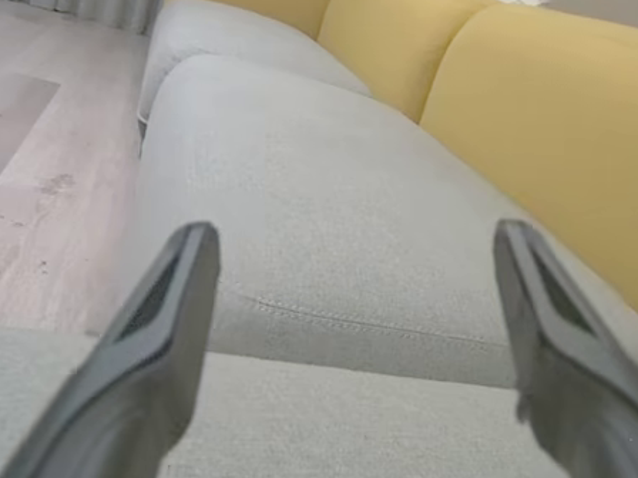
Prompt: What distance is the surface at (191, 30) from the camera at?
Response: 1.84 metres

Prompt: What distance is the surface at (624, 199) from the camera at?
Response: 0.94 metres

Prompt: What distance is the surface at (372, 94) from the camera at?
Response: 1.93 metres

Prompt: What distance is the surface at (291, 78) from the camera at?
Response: 1.41 metres

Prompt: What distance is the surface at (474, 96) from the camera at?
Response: 1.43 metres

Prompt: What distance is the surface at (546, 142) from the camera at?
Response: 1.15 metres

